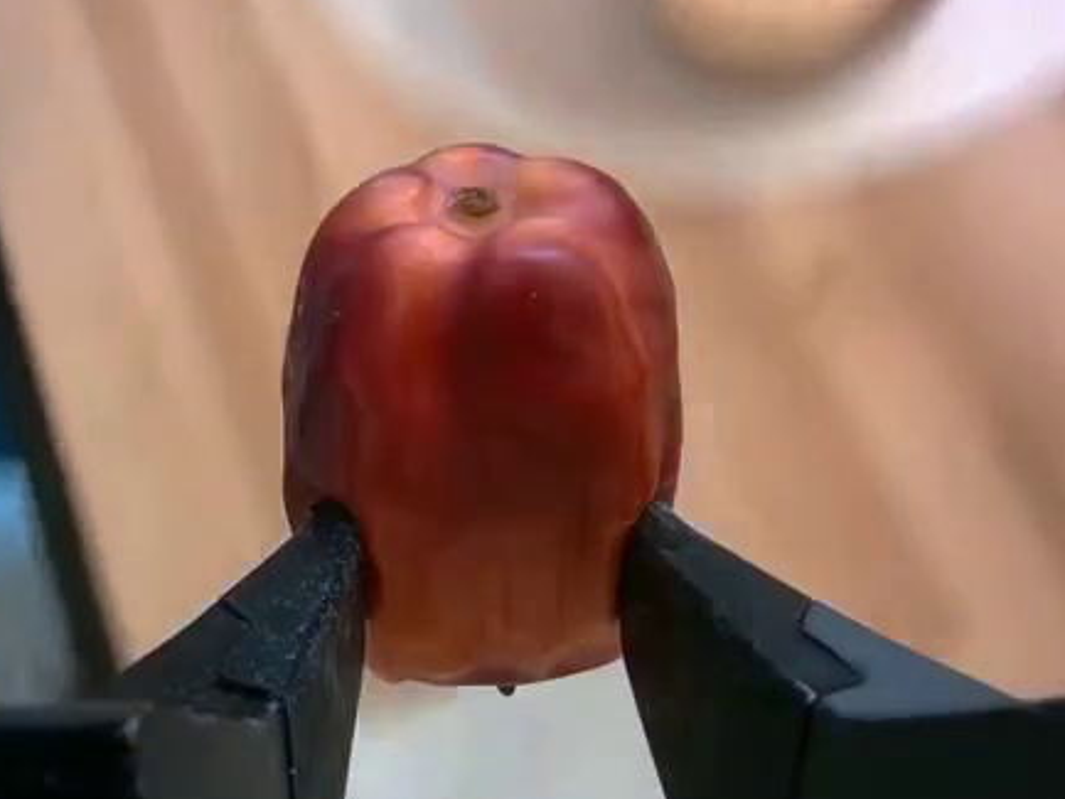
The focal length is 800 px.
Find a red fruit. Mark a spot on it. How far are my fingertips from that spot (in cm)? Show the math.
Where the fingertips would meet: pixel (508, 548), depth ≈ 10.9 cm
Red fruit: pixel (483, 421), depth ≈ 9.1 cm
Forward = object depth - fingertip depth = 9.1 - 10.9 = -1.8 cm
Right of the fingertips ≈ -0.5 cm
Down from the fingertips ≈ -1.7 cm
Total distance = sqrt(forward^2 + right^2 + down^2) = sqrt((-1.8)^2 + (-0.5)^2 + (-1.7)^2) = 2.5 cm
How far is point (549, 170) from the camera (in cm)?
10.4
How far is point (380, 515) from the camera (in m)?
0.095
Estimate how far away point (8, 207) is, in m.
0.342
